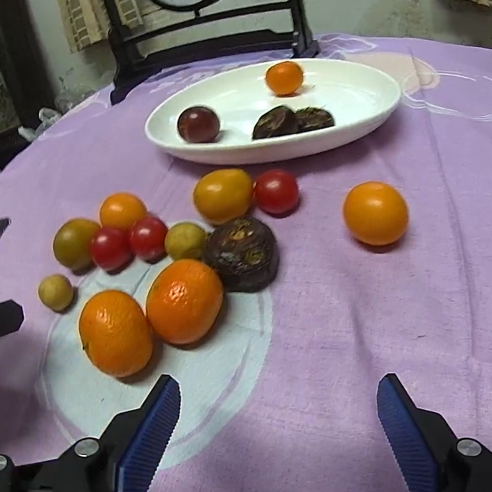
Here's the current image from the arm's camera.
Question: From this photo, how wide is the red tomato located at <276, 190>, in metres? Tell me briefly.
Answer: Around 0.030 m across.

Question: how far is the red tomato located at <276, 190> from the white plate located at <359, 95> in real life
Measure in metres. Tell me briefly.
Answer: Roughly 0.204 m.

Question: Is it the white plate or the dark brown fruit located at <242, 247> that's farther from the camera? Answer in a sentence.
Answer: The white plate, it's more distant.

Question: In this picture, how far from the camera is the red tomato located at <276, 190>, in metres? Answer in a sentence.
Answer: It's roughly 0.214 m from the lens.

